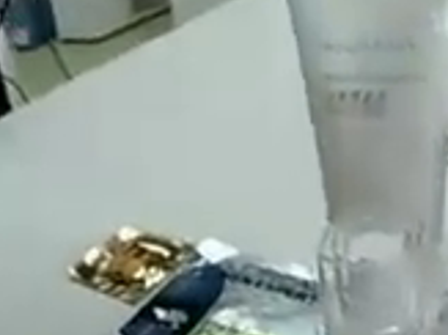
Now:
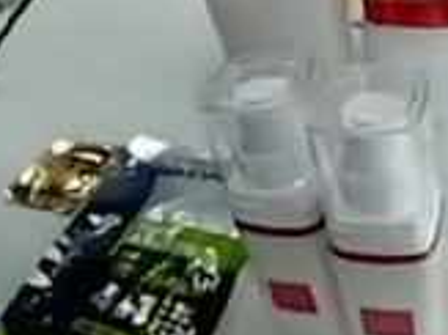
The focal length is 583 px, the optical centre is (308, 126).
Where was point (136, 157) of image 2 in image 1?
[204, 258]
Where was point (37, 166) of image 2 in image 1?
[102, 248]
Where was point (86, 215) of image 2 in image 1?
[152, 308]
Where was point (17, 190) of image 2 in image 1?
[82, 270]
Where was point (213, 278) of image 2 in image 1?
out of view
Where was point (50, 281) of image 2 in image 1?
out of view
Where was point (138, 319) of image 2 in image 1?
out of view
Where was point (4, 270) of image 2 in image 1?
out of view
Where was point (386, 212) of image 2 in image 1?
out of view
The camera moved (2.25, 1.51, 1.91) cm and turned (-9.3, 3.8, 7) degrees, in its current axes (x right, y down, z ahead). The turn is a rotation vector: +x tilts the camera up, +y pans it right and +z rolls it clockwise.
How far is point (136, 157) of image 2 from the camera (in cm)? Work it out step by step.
Same point in image 1: (204, 258)
Lens distortion: too large to triangulate
Depth ≈ 34.4 cm
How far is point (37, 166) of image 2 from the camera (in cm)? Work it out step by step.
Same point in image 1: (102, 248)
Lens distortion: too large to triangulate
Depth ≈ 36.3 cm
